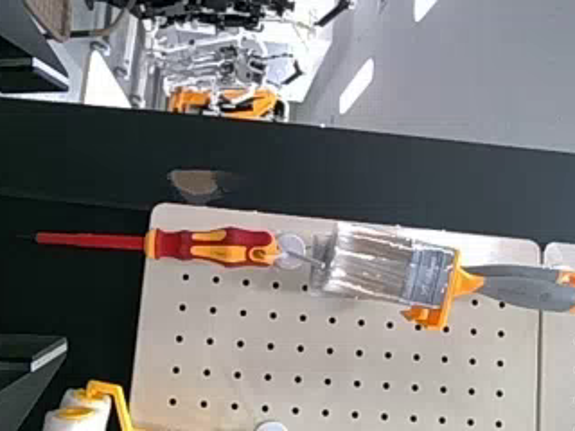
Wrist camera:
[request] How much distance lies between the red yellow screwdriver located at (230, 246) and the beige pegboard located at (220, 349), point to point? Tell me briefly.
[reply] Approximately 13.1 cm.
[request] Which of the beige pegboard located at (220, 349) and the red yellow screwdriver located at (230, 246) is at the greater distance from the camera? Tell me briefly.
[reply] The beige pegboard is more distant.
